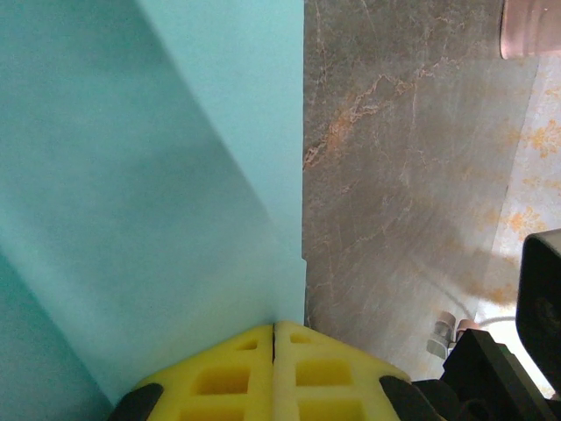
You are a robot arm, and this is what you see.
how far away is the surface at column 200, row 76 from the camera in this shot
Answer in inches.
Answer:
approximately 2.4 inches
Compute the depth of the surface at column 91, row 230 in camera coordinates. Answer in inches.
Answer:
approximately 2.0 inches
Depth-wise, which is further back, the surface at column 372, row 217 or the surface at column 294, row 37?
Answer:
the surface at column 372, row 217
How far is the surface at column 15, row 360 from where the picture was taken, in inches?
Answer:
approximately 1.9 inches
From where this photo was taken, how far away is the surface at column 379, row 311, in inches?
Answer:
approximately 6.7 inches
